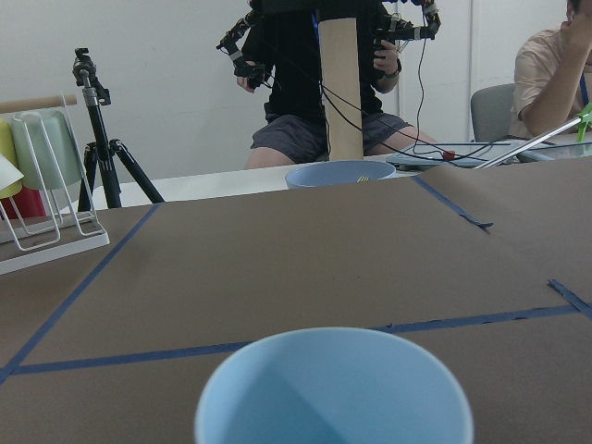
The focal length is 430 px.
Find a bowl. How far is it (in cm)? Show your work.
Pixel: (334, 171)
Opposite edges: (285, 178), (393, 166)
Span in the image = √((393 - 285)² + (178 - 166)²) = 109 px
Real span ≈ 19.7 cm
Distance = focal length · real span / span in the image = 430 · 19.7 / 109 = 77.7 cm
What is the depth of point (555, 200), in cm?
50.2
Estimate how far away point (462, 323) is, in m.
0.294
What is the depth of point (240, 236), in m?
0.497
